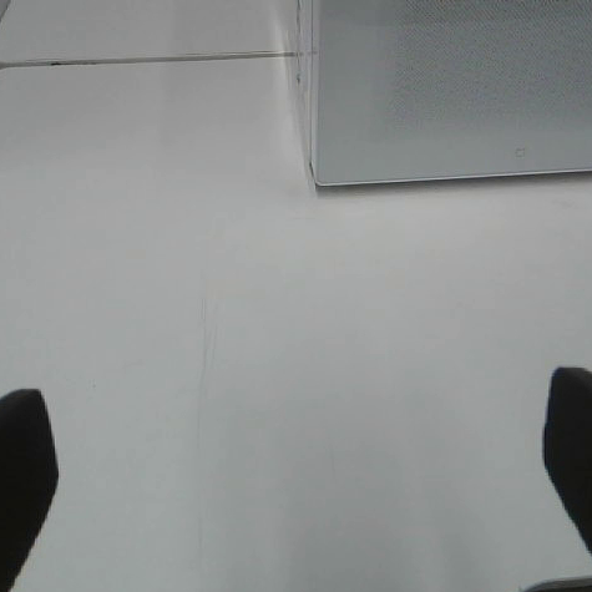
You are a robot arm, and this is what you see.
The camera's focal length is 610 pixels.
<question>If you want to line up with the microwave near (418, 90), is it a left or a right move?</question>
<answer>right</answer>
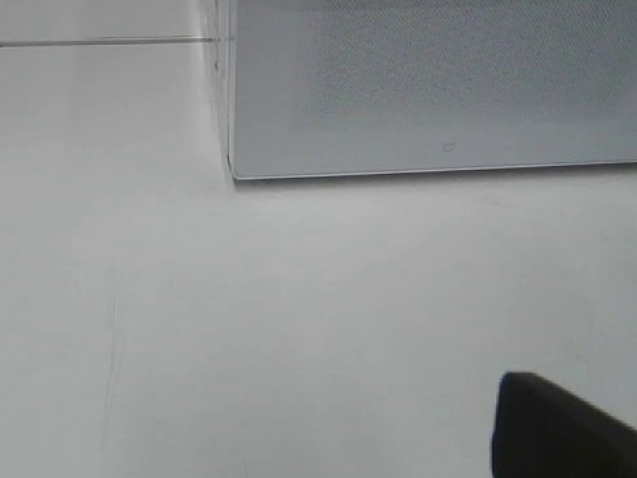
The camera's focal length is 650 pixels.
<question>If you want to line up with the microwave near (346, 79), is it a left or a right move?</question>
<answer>right</answer>
